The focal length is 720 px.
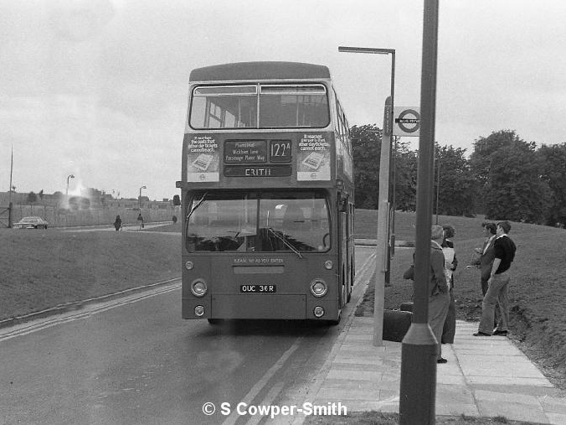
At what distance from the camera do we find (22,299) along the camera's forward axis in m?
16.0

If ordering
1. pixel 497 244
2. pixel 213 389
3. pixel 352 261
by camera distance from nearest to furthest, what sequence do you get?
pixel 213 389, pixel 497 244, pixel 352 261

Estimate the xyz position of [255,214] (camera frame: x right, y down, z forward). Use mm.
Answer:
(-442, 27, 11629)

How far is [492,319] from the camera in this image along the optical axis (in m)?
11.7

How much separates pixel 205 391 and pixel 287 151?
16.0 ft

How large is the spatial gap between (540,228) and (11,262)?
182ft

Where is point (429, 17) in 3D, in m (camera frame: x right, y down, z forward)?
(1.22, -1.63, 6.01)

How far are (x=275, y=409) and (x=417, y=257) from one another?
2.26 m

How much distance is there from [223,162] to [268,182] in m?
0.79

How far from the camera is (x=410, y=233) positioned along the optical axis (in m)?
69.1

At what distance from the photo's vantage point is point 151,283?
22.6 meters

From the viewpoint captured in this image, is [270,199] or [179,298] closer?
[270,199]

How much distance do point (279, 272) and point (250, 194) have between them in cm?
136

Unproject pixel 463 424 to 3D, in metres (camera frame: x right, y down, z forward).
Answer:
(1.52, 1.78, 6.06)

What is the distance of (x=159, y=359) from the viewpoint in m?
9.80

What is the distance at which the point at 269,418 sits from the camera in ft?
21.8

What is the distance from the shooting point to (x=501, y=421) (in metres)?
6.18

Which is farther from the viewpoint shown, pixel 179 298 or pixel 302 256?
pixel 179 298

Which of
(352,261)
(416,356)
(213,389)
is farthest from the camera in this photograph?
(352,261)

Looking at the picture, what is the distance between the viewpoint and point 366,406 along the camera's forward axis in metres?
6.83

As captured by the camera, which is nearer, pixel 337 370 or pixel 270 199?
pixel 337 370

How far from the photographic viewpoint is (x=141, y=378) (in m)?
8.43

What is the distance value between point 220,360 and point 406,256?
29.3 meters
